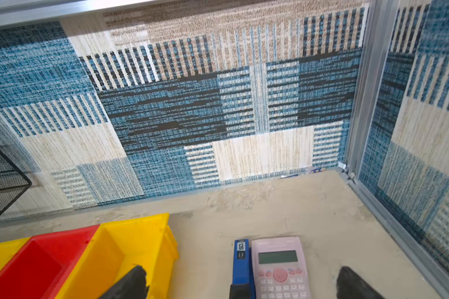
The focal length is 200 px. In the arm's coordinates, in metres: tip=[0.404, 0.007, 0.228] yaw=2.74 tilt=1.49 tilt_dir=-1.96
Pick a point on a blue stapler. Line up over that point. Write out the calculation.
Blue stapler: pixel (242, 270)
Spot straight below the gripper: below the image
Gap right in the image: about -0.020 m
Gap up in the image: about 0.110 m
Image right, in the arm's axes = (cos(yaw), sin(yaw)) = (cos(2.74), sin(2.74)) = (-0.920, 0.391)
Image up, in the arm's axes = (-sin(yaw), cos(yaw)) = (-0.391, -0.920)
Move = gap right * image right + gap up * image up = -0.020 * (-0.920, 0.391) + 0.110 * (-0.391, -0.920) = (-0.025, -0.109) m
New position = tip + move = (0.404, 0.007) + (-0.025, -0.109) = (0.379, -0.102) m
Distance to move = sqrt((-0.025)^2 + (-0.109)^2) = 0.112 m
Lined up already (within 0.02 m)? 0.112 >= 0.02, so no
